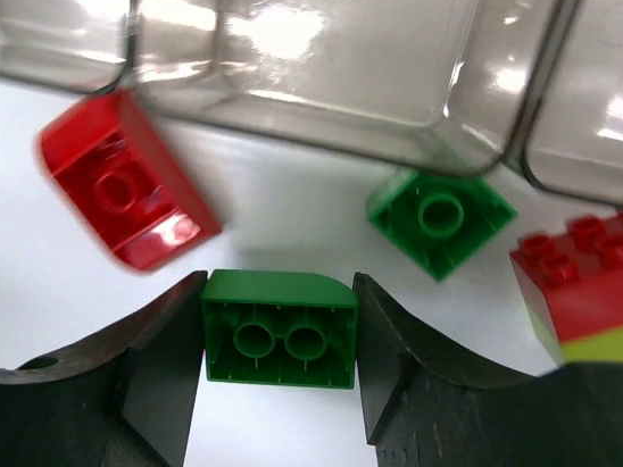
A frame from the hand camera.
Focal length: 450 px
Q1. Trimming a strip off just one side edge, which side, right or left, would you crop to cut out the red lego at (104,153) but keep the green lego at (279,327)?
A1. left

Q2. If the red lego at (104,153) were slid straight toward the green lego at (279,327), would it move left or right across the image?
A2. right

